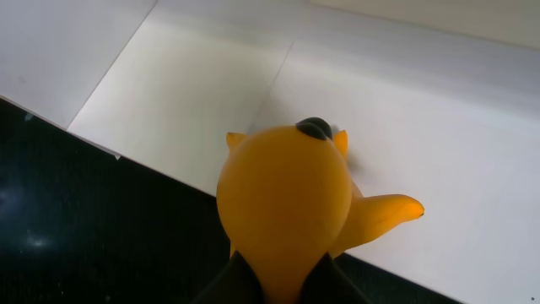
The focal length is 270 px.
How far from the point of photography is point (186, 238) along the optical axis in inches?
11.19

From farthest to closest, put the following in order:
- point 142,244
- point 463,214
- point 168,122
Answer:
point 142,244, point 168,122, point 463,214

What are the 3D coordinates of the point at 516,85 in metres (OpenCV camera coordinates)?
(0.193, -0.051, 0.207)

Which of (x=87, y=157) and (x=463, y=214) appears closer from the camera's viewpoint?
(x=463, y=214)

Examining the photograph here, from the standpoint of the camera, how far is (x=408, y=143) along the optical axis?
0.202 metres

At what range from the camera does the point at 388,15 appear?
24.2 cm

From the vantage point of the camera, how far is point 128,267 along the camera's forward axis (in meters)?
0.279

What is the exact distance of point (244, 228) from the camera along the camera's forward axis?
77mm

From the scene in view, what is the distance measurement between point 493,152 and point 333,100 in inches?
4.66

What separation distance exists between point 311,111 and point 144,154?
0.143m

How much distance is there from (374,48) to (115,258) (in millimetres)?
327

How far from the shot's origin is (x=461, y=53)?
0.737 feet

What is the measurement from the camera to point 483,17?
21.0 cm

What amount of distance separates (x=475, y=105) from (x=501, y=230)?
3.63 inches

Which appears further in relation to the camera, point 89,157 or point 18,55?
point 89,157

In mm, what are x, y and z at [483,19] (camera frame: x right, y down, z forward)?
(171, -104, 212)

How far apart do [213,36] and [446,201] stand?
24.6cm

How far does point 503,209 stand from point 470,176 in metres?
0.027

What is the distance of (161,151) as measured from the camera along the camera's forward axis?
227 millimetres

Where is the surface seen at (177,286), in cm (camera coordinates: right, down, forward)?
(-8.6, 13.1, 26.6)

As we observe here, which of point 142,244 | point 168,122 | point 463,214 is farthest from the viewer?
point 142,244

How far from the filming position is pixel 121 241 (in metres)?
0.291

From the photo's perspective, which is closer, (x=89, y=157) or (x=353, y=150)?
(x=353, y=150)
